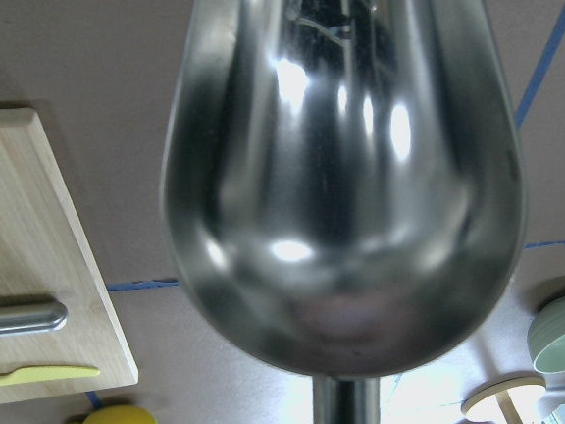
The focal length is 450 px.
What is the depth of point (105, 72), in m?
0.27
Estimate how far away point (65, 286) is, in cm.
36.5
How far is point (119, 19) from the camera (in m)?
0.25
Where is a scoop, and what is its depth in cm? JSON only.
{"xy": [344, 191], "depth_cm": 10.3}
